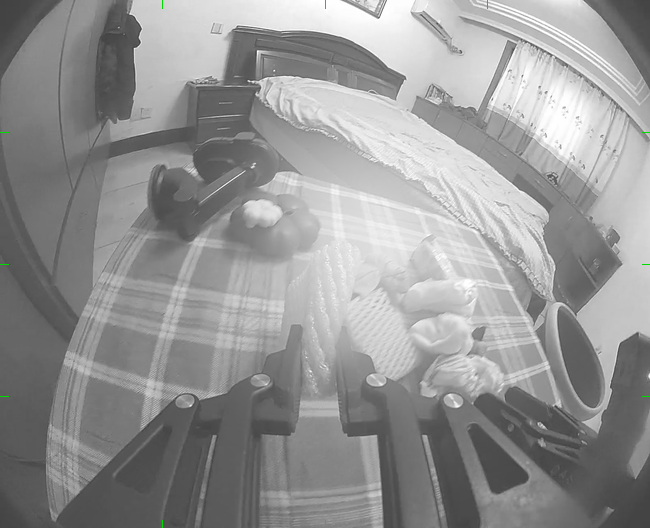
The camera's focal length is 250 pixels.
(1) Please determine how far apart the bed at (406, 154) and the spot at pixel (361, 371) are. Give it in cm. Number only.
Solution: 102.6
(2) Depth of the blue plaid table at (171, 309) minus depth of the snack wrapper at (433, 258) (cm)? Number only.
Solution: -8.0
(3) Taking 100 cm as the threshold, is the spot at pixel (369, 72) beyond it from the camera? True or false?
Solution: True.
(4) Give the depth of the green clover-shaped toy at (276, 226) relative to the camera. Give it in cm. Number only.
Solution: 23.5
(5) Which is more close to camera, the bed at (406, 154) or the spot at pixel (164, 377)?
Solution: spot at pixel (164, 377)
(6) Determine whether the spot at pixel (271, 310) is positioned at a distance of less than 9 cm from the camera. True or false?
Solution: False.
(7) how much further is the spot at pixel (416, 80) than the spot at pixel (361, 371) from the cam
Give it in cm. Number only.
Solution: 238.1
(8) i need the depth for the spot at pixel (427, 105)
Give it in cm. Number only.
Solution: 265.8
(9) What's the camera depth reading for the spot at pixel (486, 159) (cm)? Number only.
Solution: 233.6
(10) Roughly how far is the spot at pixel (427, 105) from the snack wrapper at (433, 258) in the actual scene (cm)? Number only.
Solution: 352.7
